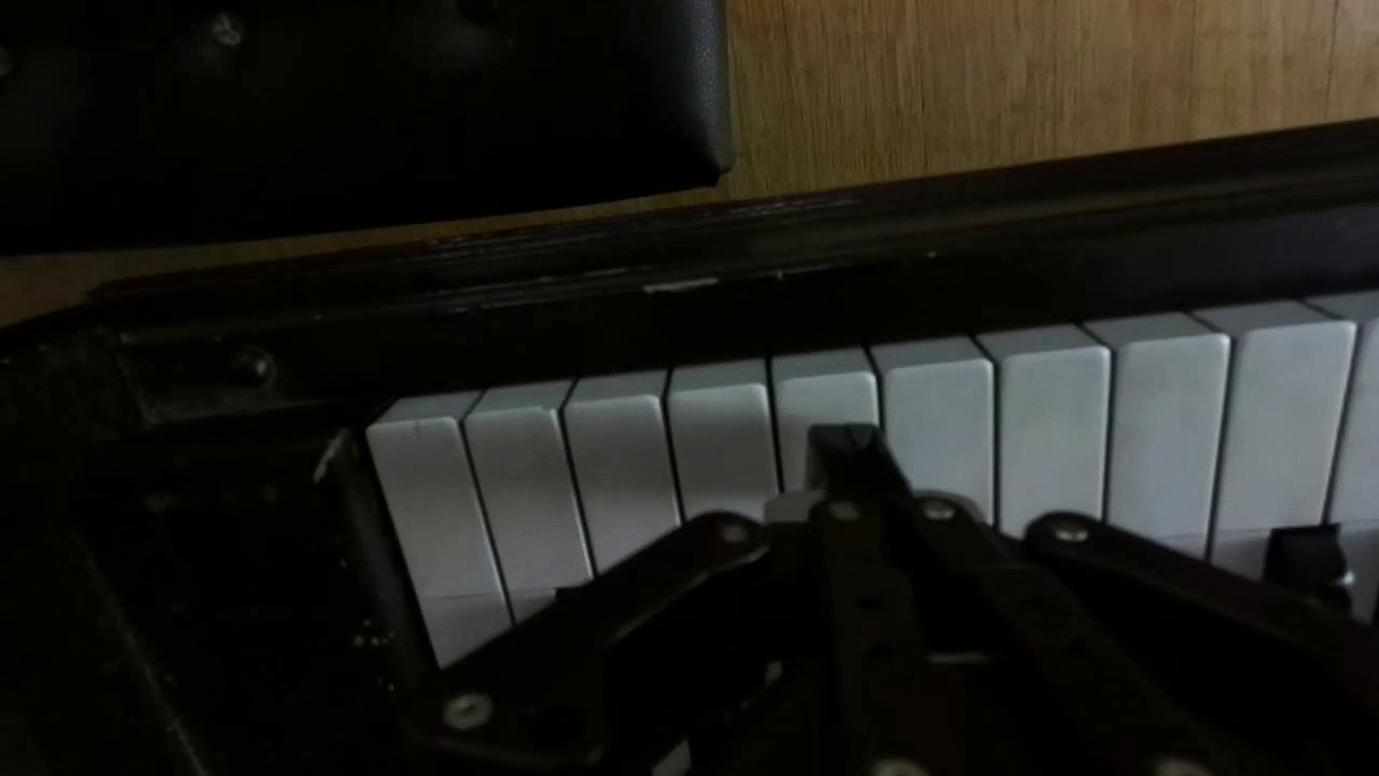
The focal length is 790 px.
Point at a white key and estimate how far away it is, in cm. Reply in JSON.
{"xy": [823, 399], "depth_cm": 16.9}
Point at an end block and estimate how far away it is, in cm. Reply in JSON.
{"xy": [237, 518], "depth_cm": 17.3}
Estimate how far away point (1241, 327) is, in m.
0.162
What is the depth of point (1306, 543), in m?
0.174
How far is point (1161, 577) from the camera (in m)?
0.109
